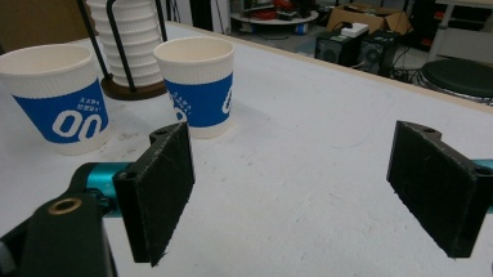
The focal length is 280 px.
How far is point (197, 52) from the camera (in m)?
0.314
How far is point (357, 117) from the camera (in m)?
0.352
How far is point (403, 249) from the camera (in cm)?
20.6
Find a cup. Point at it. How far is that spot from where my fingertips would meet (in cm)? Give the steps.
Where the fingertips would meet: pixel (290, 175), depth ~ 11.2 cm
Cup: pixel (46, 74), depth ~ 22.7 cm
Forward = object depth - fingertip depth = 22.7 - 11.2 = 11.5 cm
Right of the fingertips ~ -19.0 cm
Down from the fingertips ~ -7.4 cm
Straight-line distance = sqrt(forward**2 + right**2 + down**2) = sqrt(11.5**2 + (-19.0)**2 + (-7.4)**2) = 23.4 cm
